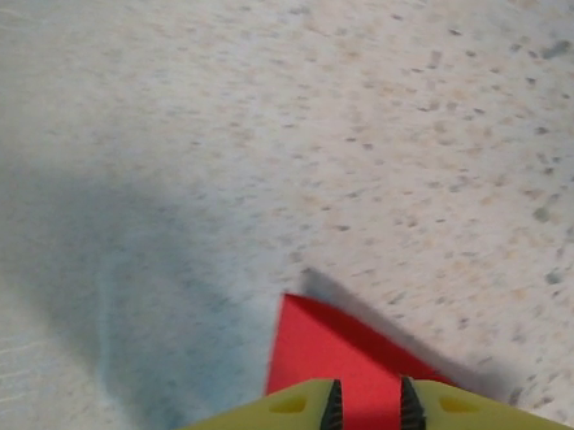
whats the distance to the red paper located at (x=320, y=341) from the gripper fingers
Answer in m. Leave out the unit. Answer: 0.085
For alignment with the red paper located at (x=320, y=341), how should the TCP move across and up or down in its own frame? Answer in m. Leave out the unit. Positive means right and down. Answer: [-0.017, 0.045]
